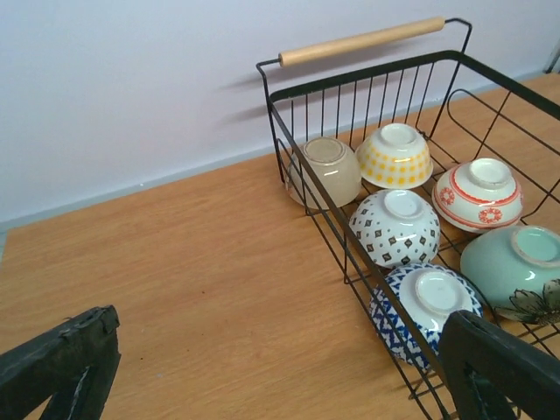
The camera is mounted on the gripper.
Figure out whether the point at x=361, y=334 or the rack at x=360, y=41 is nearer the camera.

the point at x=361, y=334

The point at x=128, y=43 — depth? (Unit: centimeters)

roughly 43.2 cm

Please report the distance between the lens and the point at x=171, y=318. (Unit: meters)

roughly 0.418 m

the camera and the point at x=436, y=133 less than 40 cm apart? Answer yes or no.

no

